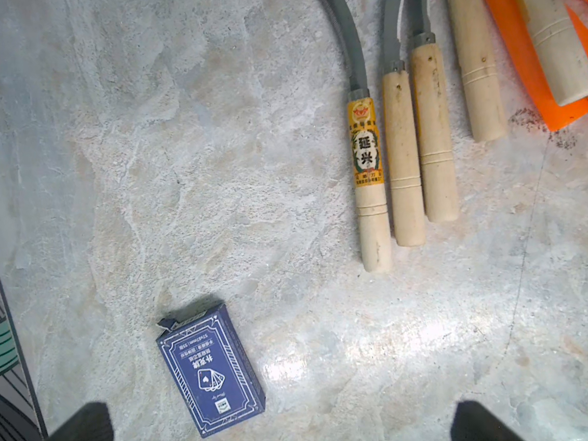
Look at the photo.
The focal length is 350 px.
From this vantage point, how far off is the point at column 437, row 155, in centimeters?
about 27.4 cm

Say how far the point at column 75, row 212 is from the point at column 437, row 155. Answer in centimeters.
about 30.6 cm

dist the point at column 435, row 298 to the blue playing-card box at column 212, row 372, in centimeters?
about 19.9 cm

Give an estimate of the distance between the point at column 42, row 214 and the point at column 266, row 380. Answer in centimeters.
about 24.1 cm

